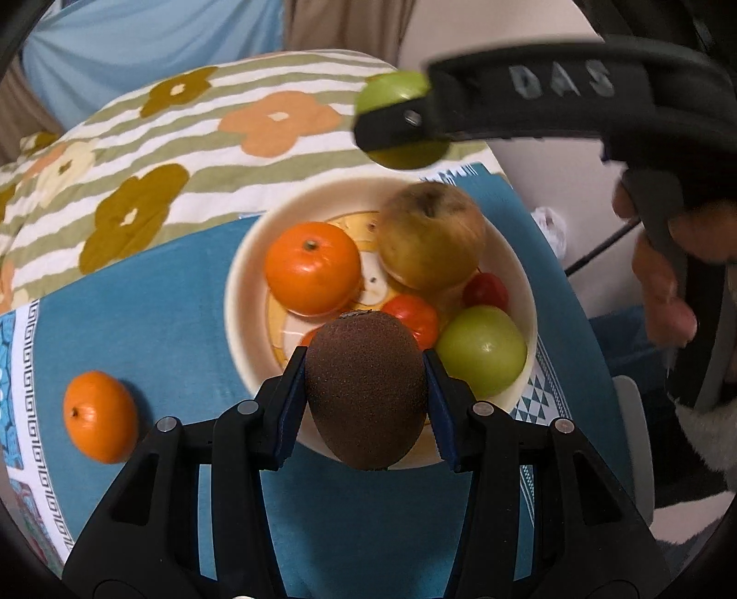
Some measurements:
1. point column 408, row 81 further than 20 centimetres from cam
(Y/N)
N
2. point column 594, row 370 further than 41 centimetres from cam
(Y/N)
N
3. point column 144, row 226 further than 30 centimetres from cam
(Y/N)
Y
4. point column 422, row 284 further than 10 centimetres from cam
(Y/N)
Y
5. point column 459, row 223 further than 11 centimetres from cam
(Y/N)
Y
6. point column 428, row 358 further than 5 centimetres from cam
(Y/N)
Y
